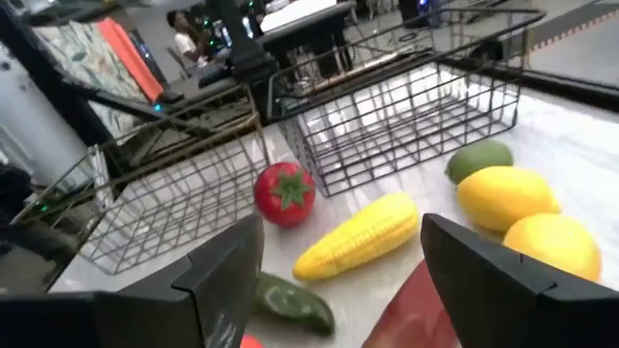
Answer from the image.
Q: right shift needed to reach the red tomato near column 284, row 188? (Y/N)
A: N
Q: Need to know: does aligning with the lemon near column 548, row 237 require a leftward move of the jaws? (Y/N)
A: N
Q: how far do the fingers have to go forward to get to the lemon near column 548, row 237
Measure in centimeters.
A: Approx. 6.6 cm.
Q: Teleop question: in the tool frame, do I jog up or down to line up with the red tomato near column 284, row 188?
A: The gripper should go down.
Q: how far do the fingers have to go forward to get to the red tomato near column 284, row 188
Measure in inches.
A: Around 8.3 in forward.
